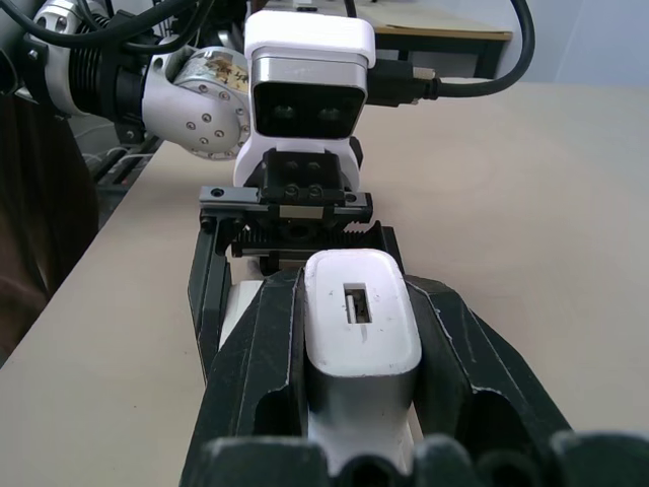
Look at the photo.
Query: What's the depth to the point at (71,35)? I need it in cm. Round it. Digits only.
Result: 21
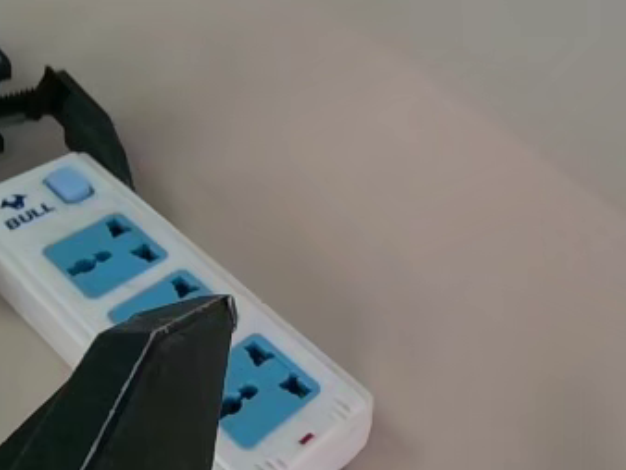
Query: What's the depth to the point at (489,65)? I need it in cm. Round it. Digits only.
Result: 46
